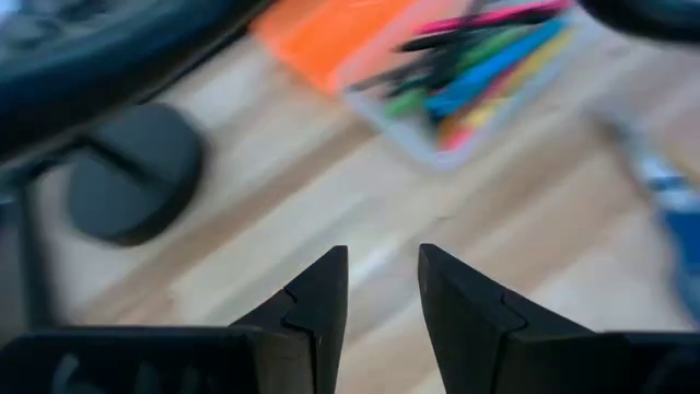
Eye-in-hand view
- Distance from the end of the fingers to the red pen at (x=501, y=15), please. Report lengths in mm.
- 297 mm
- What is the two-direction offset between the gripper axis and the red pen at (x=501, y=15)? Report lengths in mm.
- right: 121 mm / up: 103 mm
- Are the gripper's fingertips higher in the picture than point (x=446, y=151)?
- no
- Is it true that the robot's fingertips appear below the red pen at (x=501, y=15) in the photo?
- yes
